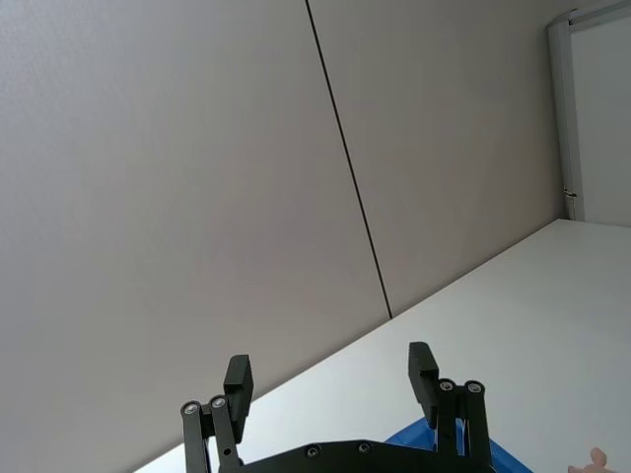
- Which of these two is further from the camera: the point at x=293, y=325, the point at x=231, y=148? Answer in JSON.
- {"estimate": "point at x=293, y=325"}
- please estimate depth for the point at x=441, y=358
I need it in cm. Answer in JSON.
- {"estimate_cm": 49.1}
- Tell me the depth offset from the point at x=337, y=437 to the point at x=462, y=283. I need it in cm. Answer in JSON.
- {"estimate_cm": 22.3}
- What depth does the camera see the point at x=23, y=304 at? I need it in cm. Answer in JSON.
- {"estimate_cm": 38.4}
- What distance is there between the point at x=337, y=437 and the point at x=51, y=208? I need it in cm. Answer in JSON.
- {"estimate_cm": 38.2}
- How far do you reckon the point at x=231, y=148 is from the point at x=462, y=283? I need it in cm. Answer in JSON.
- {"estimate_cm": 43.1}
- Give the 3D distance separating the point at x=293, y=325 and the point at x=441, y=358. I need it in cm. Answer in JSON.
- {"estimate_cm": 19.7}
